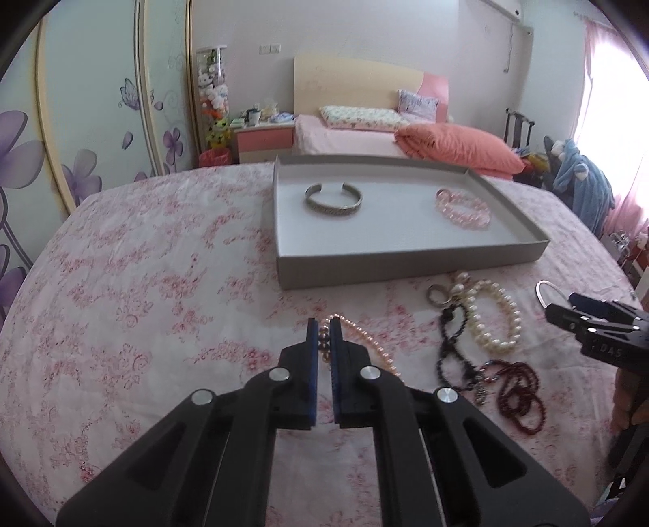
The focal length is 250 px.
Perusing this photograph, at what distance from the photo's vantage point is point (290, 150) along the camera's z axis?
71.19 inches

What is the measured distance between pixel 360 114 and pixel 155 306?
1966 millimetres

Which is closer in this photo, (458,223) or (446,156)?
(458,223)

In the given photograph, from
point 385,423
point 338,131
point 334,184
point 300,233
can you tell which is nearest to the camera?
point 385,423

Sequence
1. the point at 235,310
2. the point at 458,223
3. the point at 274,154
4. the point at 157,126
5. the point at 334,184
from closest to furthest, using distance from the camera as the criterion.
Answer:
1. the point at 235,310
2. the point at 458,223
3. the point at 334,184
4. the point at 157,126
5. the point at 274,154

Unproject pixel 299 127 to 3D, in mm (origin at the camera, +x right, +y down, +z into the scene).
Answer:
(-172, -999, 1619)

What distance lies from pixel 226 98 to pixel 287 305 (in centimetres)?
211.6

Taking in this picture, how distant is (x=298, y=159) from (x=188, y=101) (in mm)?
2002

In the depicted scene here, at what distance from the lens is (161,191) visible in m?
0.31

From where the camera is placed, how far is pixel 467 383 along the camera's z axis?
13.9 centimetres

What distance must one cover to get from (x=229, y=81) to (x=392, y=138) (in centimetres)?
143.5

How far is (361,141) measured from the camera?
1.42 meters

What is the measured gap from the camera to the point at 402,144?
1.39 meters

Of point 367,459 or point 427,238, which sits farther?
point 427,238

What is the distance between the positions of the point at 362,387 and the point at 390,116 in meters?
2.08

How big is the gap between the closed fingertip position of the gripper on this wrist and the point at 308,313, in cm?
5.0

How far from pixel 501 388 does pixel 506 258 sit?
144 mm

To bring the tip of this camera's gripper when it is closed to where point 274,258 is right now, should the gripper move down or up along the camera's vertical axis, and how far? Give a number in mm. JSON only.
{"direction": "up", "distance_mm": 40}

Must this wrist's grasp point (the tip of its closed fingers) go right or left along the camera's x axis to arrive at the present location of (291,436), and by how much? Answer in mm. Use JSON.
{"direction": "left", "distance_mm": 18}

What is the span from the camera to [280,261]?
17.1 centimetres

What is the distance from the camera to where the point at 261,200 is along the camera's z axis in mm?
292

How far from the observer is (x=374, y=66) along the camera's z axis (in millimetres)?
1622

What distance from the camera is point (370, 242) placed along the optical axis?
9.51 inches

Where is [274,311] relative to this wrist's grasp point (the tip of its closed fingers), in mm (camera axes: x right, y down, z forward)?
(-36, 0, 49)

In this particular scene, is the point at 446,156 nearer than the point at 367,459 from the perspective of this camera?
No

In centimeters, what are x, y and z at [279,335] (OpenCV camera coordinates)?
(-3.0, 4.9, 16.5)

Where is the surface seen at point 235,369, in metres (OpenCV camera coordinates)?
(-0.057, 0.068, 0.144)
